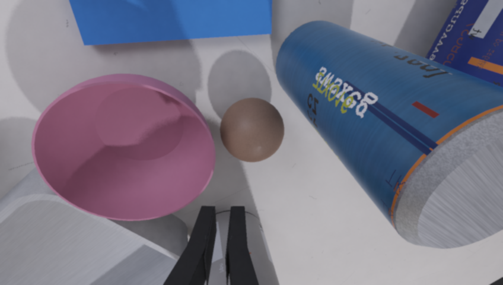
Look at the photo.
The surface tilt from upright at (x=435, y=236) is 90 degrees.
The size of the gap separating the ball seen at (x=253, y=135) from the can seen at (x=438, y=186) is 0.011 metres.
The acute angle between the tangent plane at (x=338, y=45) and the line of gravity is 0 degrees.
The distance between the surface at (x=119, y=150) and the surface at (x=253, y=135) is 0.099 metres.
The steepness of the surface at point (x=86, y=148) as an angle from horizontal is 53 degrees.
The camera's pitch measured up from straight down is 35 degrees.
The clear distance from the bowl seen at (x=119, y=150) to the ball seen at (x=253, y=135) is 0.007 metres.
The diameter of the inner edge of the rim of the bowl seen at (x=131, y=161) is 0.091 metres.
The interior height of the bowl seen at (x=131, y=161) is 0.040 metres.
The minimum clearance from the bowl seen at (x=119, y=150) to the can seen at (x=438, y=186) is 0.051 metres.
